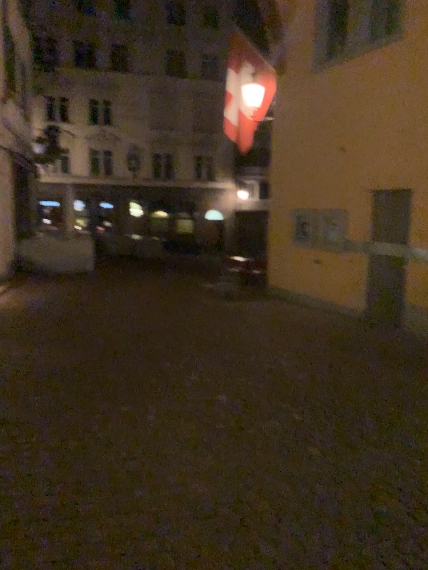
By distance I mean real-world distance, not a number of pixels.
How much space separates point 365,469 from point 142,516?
1.46m

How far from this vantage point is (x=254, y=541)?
7.82ft

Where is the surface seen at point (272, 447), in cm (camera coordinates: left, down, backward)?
(-41, 118, -335)

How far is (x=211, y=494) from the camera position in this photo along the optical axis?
2764 mm

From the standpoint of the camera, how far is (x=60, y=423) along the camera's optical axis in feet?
11.9

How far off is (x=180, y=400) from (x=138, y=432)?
683 millimetres

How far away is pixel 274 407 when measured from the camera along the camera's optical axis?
4.07m

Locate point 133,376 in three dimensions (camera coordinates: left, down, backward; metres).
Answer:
(0.78, 0.96, -4.74)

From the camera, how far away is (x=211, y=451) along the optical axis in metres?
3.26

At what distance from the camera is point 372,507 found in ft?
8.77

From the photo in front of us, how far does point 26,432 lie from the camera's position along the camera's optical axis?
347 cm

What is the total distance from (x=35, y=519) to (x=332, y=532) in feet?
5.03

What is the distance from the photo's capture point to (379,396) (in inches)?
175

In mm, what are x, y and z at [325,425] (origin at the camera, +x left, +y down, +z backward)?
(-879, 1148, -3752)

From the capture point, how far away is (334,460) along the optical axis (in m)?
3.19
